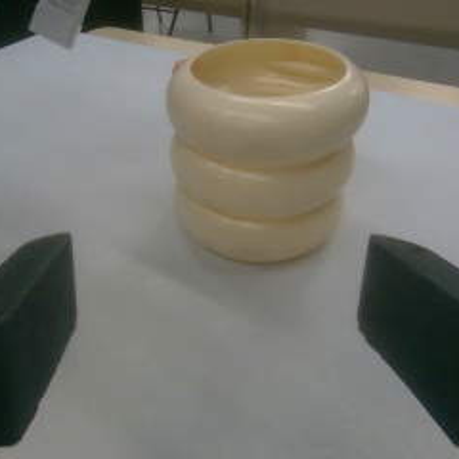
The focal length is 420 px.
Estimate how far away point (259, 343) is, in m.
0.206
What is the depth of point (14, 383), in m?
0.069
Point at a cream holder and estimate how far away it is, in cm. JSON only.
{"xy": [274, 209], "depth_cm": 21.0}
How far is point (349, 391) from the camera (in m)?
0.185
